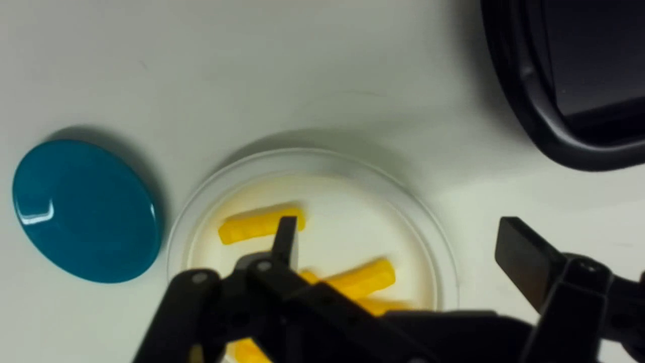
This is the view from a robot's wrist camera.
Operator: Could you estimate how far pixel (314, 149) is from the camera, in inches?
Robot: approx. 8.2 in
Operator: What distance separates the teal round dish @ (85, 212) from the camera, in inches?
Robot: approx. 9.3 in
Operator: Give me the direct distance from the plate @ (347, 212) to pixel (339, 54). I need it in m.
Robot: approx. 0.088 m
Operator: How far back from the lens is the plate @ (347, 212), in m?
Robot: approx. 0.218 m
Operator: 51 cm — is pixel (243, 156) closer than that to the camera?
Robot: yes
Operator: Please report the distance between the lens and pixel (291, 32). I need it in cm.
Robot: approx. 19.1 cm
